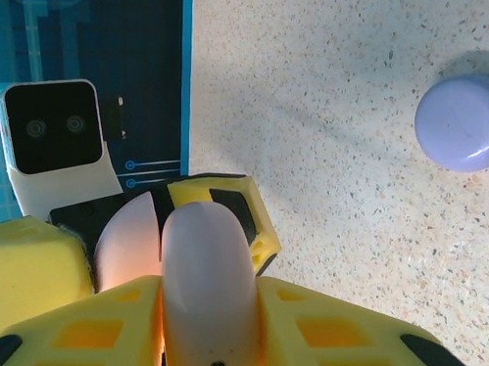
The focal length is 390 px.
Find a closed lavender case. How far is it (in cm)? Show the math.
Location: (465, 123)
Endpoints: (464, 74), (464, 171)
Span in the image = 171 − 74 = 97 px
True span ≈ 4.8 cm
Distance = focal length × true span ÷ span in the image = 390 × 4.8 ÷ 97 = 19.3 cm
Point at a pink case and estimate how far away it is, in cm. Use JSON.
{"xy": [130, 247], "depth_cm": 13.5}
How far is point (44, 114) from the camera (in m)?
0.17
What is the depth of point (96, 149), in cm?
18.7
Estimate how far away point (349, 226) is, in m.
0.30
